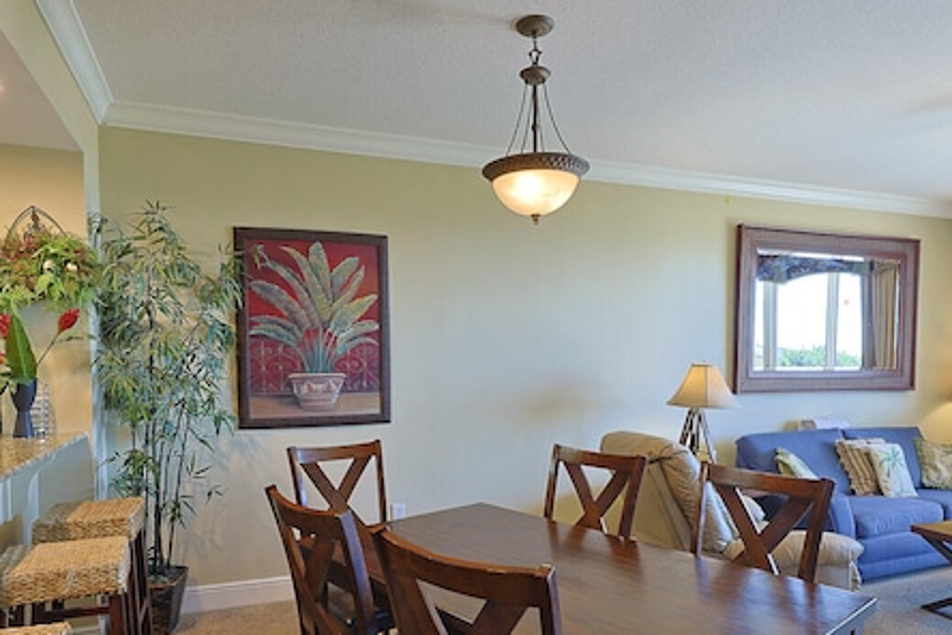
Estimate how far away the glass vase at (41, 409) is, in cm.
275.6
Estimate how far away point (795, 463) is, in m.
3.992
